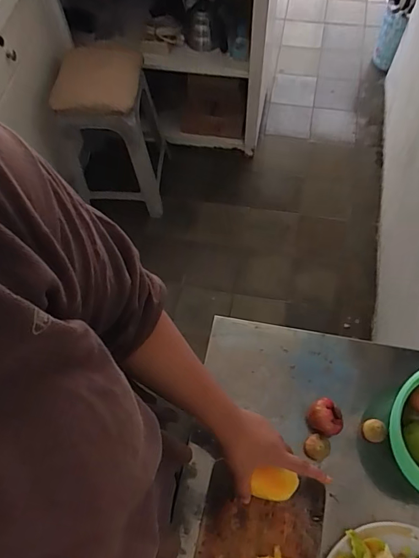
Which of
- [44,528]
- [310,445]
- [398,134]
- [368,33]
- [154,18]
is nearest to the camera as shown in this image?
[44,528]

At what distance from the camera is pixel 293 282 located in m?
1.669

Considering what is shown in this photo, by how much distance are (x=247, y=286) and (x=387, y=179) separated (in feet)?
2.340

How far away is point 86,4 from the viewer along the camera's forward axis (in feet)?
5.255

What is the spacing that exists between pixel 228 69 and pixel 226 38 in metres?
0.095

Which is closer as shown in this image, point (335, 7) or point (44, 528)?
point (44, 528)

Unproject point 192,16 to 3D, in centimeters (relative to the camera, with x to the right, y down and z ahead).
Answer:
(-6.1, -90.9, 159.5)

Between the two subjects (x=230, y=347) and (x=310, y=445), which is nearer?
(x=310, y=445)

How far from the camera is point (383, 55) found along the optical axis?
2112 mm

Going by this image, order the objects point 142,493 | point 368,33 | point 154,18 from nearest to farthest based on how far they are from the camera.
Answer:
point 142,493 < point 154,18 < point 368,33

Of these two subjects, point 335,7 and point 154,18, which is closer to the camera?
point 154,18

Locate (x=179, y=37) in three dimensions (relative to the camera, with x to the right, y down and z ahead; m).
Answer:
(-0.111, -0.848, 1.606)

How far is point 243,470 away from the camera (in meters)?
0.517

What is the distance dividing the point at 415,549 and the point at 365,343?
31.4cm

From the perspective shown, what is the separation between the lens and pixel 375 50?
212.9 cm

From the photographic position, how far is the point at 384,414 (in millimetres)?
650

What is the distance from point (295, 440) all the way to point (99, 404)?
47.8cm

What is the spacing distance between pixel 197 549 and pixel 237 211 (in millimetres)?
1422

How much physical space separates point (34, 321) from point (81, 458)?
0.086 meters

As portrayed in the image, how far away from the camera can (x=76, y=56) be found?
1.500 meters

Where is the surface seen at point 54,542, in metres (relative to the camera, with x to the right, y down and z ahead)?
(-0.081, 0.139, 0.201)

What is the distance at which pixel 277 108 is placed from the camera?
210.8cm

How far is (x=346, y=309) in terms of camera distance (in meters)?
1.553
